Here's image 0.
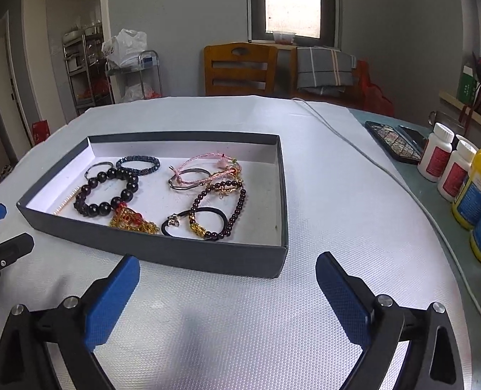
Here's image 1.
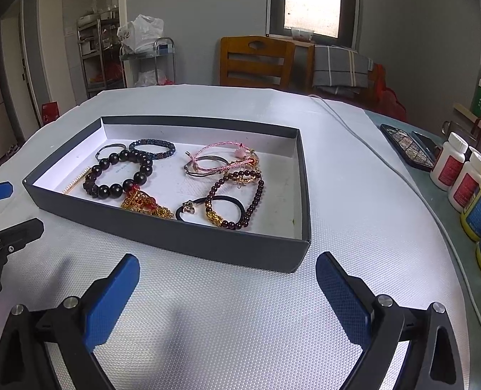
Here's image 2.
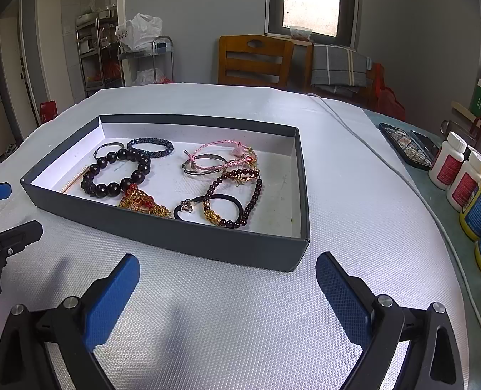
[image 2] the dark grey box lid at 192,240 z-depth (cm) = 14.6
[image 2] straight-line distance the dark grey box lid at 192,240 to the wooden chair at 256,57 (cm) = 121.7
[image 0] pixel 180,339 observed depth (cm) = 12.1
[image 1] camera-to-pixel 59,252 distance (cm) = 14.8
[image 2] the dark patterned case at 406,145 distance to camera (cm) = 33.8
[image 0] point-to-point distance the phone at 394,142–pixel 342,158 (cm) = 16.5
